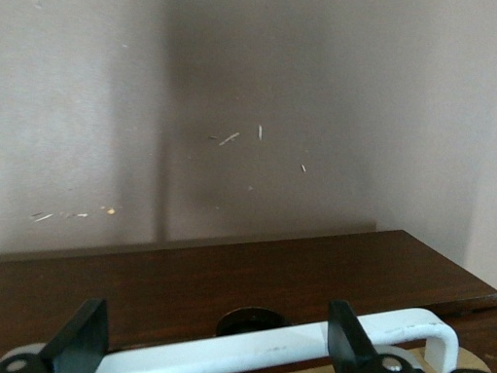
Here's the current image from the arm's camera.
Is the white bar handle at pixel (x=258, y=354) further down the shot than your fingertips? Yes
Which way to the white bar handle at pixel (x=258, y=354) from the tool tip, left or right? Right
